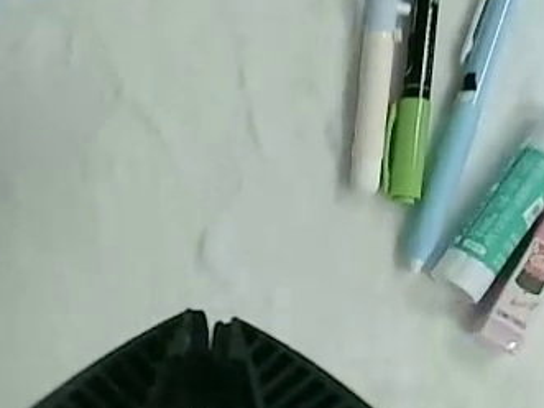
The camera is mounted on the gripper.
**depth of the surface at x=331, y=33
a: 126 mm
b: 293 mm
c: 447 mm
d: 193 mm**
b

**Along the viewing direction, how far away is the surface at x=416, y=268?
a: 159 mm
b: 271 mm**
b

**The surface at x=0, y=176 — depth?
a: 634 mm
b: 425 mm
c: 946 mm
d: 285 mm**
d

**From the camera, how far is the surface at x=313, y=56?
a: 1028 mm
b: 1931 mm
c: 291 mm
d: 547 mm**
c

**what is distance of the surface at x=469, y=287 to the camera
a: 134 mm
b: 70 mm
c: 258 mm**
c

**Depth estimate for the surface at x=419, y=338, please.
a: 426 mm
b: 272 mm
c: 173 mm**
b

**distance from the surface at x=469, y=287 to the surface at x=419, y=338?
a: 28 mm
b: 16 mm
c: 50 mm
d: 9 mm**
a

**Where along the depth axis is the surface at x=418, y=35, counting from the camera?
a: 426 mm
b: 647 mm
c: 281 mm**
c

